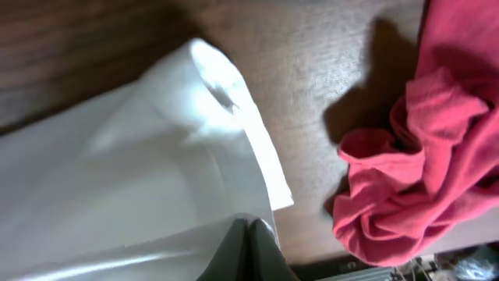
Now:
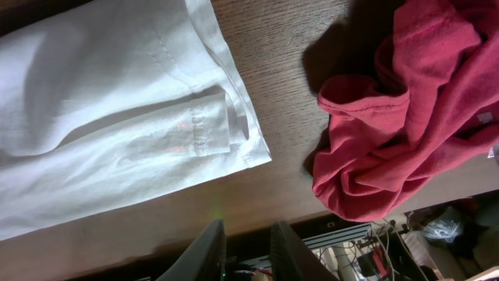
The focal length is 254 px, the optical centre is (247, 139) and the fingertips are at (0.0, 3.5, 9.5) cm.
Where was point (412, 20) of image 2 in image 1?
[422, 92]
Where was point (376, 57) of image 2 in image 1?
[391, 115]
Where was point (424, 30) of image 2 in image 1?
[434, 101]
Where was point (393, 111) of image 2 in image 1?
[410, 165]
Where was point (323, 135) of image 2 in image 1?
[342, 180]
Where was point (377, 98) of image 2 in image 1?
[394, 155]
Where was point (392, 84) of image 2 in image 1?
[408, 141]
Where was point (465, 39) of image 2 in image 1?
[472, 109]
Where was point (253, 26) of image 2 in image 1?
[279, 91]
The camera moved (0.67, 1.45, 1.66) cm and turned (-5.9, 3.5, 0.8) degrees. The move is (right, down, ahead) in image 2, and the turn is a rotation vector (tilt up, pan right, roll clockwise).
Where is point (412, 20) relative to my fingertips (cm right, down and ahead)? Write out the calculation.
Same point in image 1: (422, 92)
Lens distortion: small
Without the rotation = (422, 92) rotated by (5.9, -3.5, -0.8) degrees = (403, 64)
Parallax in y = 64 - 20 = 44 px
Pixels from centre = 64 - 139 = -75 px
Depth = (focal length * move down - pixels from centre * move ahead) / parallax = (254 * 1.45 - (-75) * 1.66) / 44 = (368.3 - (-124.5)) / 44 = 492.8 / 44 = 11.2 cm
Right of the camera = (x - centre x) * depth / focal length = (412 - 247) * 11.2 / 254 = 7.3 cm
Down from the camera = (y - centre y) * depth / focal length = (20 - 139) * 11.2 / 254 = -5.2 cm
Offset = (right, down, depth) - fingertips = (7.3, -5.2, 11.2) - (0.0, 3.5, 9.5) = (7.3, -8.7, 1.7) cm
Between the fingers? no
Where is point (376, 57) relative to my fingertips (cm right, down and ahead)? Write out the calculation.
Same point in image 1: (391, 115)
Lens distortion: small
Without the rotation = (391, 115) rotated by (5.9, -3.5, -0.8) degrees = (373, 88)
Parallax in y = 88 - 57 = 31 px
Pixels from centre = 88 - 139 = -51 px
Depth = (focal length * move down - pixels from centre * move ahead) / parallax = (254 * 1.45 - (-51) * 1.66) / 31 = (368.3 - (-84.66)) / 31 = 452.96 / 31 = 14.6 cm
Right of the camera = (x - centre x) * depth / focal length = (376 - 247) * 14.6 / 254 = 7.4 cm
Down from the camera = (y - centre y) * depth / focal length = (57 - 139) * 14.6 / 254 = -4.7 cm
Offset = (right, down, depth) - fingertips = (7.4, -4.7, 14.6) - (0.0, 3.5, 9.5) = (7.4, -8.2, 5.1) cm
Between the fingers? no
